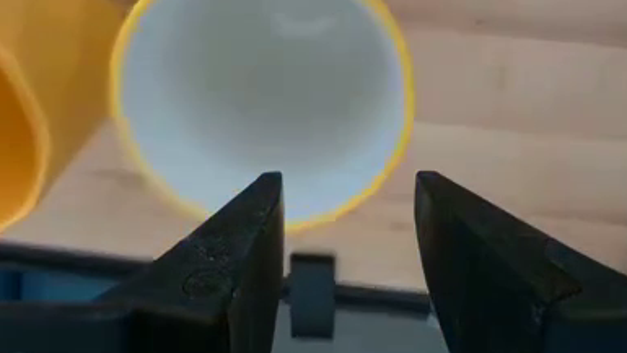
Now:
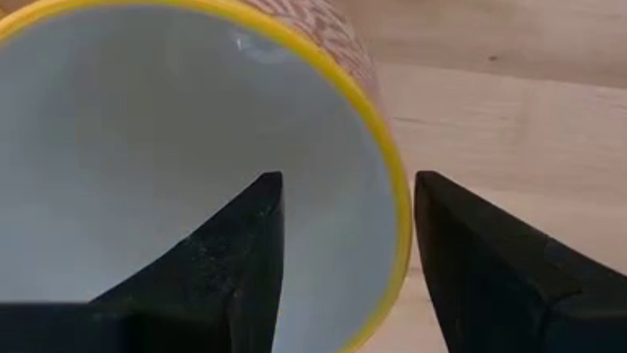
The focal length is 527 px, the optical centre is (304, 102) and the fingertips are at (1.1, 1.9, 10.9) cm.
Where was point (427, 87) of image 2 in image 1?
[430, 45]
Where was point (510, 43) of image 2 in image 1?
[491, 10]
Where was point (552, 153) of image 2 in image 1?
[528, 97]
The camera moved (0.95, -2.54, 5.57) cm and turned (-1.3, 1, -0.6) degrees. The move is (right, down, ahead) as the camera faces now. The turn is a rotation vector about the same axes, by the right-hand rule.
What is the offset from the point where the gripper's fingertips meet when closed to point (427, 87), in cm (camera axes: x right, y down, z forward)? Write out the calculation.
Match in image 1: (430, 45)
Lens distortion: small
Without the rotation = (430, 45) rotated by (1.3, -1, 0.6) degrees = (421, 34)
Disparity in y = 34 − 87 = -53 px
Pixels from centre = 34 − 102 = -68 px
Depth = (focal length × move down − pixels from centre × move ahead) / disparity = (527 × (-2.54) − (-68) × 5.57) / (-53) = (-1338.58 − (-378.76)) / (-53) = -959.82 / (-53) = 18.1 cm
Right of the camera = (x − centre x) × depth / focal length = (427 − 304) × 18.1 / 527 = 4.2 cm
Down from the camera = (y − centre y) × depth / focal length = (87 − 102) × 18.1 / 527 = -0.5 cm
From the fingertips = (right, down, depth) − fingertips = (4.2, -0.5, 18.1) − (1.1, 1.9, 10.9) = (3.1, -2.4, 7.2) cm
If I closed now, would that point be between the fingertips? no
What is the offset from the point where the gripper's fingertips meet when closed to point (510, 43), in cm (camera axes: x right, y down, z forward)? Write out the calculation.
Match in image 1: (491, 10)
Lens distortion: small
Without the rotation = (491, 10) rotated by (1.3, -1, 0.6) degrees = (482, 0)
Disparity in y = 0 − 43 = -43 px
Pixels from centre = 0 − 102 = -102 px
Depth = (focal length × move down − pixels from centre × move ahead) / disparity = (527 × (-2.54) − (-102) × 5.57) / (-43) = (-1338.58 − (-568.14)) / (-43) = -770.44 / (-43) = 17.9 cm
Right of the camera = (x − centre x) × depth / focal length = (510 − 304) × 17.9 / 527 = 7.0 cm
Down from the camera = (y − centre y) × depth / focal length = (43 − 102) × 17.9 / 527 = -2.0 cm
From the fingertips = (right, down, depth) − fingertips = (7.0, -2.0, 17.9) − (1.1, 1.9, 10.9) = (5.9, -3.9, 7.0) cm
If I closed now, would that point be between the fingertips? no
